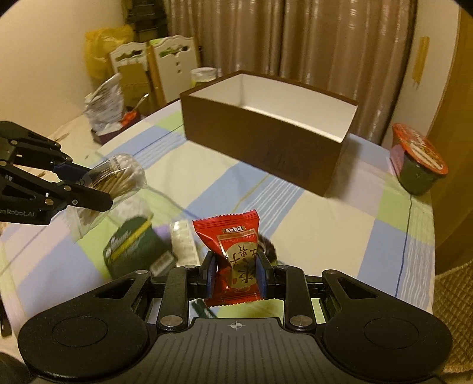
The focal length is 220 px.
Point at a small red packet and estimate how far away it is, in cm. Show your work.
Pixel: (230, 236)
Edges: (225, 215), (238, 303)
Span in pixels = sqrt((238 - 225)^2 + (303 - 215)^2) = 89 px
Physical span: about 5.9 cm
Depth = focal length * physical span / span in pixels = 220 * 5.9 / 89 = 14.6 cm
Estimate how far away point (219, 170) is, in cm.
42.7
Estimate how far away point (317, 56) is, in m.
1.110
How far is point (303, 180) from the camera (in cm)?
38.3
